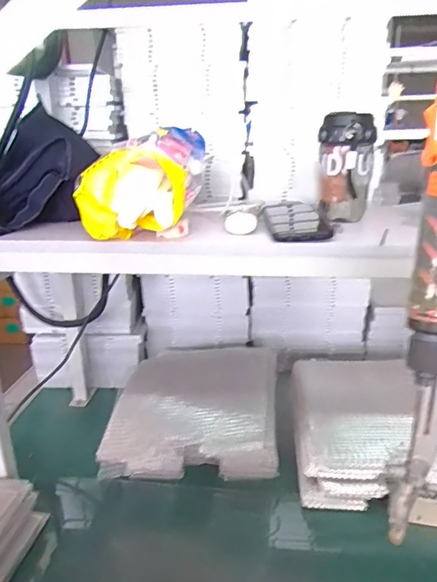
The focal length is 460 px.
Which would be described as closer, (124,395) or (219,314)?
(124,395)

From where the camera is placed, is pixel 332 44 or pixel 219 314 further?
pixel 219 314

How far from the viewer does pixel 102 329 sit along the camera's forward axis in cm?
105.5

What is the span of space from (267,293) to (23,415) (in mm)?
630

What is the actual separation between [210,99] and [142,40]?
6.64 inches

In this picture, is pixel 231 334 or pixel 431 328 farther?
pixel 231 334

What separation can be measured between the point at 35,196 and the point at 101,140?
10.23 inches

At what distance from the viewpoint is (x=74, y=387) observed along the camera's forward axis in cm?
108.9

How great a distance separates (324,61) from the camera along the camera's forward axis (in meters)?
0.92

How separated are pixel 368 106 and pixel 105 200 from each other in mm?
633

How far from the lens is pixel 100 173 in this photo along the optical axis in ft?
1.93

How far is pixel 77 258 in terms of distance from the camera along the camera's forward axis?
64.4 cm

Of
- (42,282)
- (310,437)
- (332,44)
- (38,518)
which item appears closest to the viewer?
(38,518)

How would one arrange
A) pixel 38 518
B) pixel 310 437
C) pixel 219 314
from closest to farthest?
pixel 38 518 → pixel 310 437 → pixel 219 314

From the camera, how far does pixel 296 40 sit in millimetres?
921

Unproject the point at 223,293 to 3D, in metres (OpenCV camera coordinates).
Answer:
(0.011, 0.005, 1.090)

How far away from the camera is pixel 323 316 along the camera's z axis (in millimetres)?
1126

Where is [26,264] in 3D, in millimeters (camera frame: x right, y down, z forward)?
(-277, -38, 663)

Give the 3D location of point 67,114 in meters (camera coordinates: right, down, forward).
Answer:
(-0.290, -0.339, 0.881)

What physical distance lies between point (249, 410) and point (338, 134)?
18.04 inches

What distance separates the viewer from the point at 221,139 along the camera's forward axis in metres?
0.97

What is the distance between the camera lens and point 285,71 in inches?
36.58

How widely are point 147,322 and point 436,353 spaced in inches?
35.06
